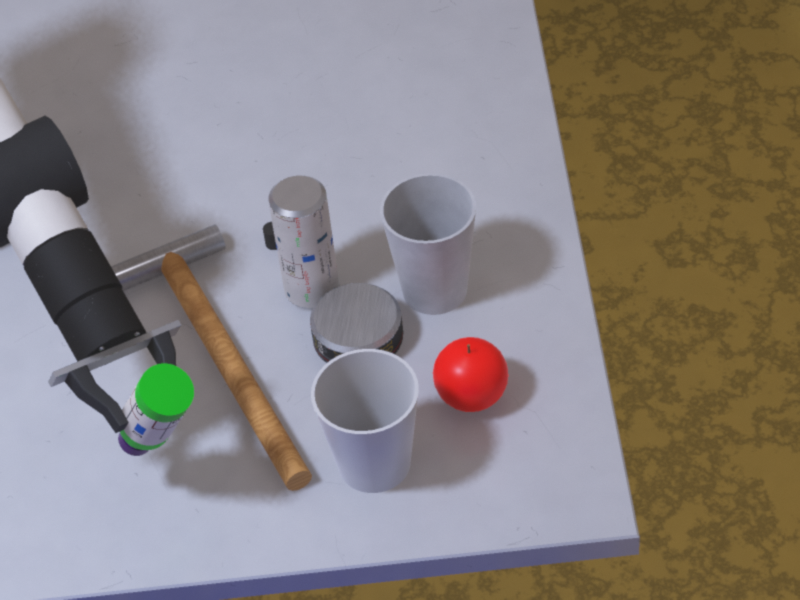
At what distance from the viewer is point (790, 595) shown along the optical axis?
246.8 centimetres

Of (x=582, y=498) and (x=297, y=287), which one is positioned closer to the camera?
(x=582, y=498)

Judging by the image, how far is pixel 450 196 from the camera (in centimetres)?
177.6

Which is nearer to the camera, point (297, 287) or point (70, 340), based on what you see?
point (70, 340)

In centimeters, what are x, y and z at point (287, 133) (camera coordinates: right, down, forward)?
(-11.6, -17.2, 198.2)

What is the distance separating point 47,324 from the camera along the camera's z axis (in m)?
1.833

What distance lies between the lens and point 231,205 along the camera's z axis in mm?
1919

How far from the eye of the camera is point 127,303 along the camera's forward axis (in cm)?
161.6

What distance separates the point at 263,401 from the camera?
67.82 inches

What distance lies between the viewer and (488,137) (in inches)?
77.06

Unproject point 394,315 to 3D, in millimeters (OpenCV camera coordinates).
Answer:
(-5, 14, 1763)

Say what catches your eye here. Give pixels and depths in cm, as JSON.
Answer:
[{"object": "can", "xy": [356, 321], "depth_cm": 176.2}, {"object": "bottle", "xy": [155, 408], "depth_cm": 154.5}]

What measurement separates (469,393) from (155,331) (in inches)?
11.07

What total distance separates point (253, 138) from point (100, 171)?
0.527ft

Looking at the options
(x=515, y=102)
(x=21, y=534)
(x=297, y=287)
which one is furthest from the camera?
(x=515, y=102)

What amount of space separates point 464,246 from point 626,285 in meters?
1.126

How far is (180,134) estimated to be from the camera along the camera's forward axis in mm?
1992

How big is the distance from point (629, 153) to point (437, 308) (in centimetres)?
127.8
